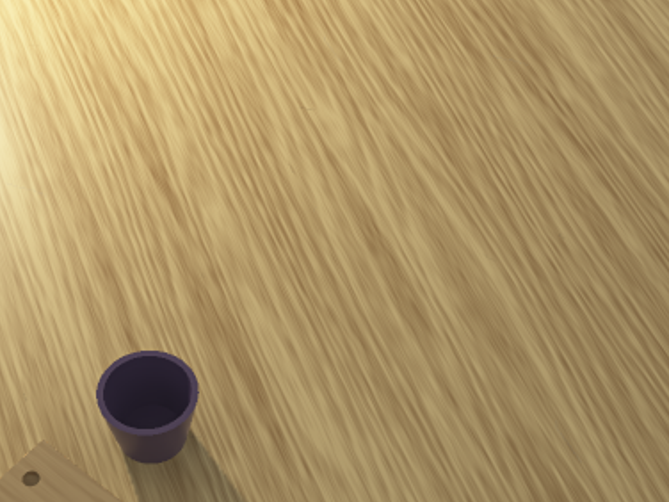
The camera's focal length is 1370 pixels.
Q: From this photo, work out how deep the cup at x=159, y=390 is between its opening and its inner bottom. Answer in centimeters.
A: 3.5
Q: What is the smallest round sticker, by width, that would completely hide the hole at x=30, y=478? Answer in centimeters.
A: 0.9
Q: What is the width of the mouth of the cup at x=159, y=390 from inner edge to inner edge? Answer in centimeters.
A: 4.4
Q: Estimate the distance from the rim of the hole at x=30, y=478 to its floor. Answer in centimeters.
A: 0.4
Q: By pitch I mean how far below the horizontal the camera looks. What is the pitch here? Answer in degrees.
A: 50
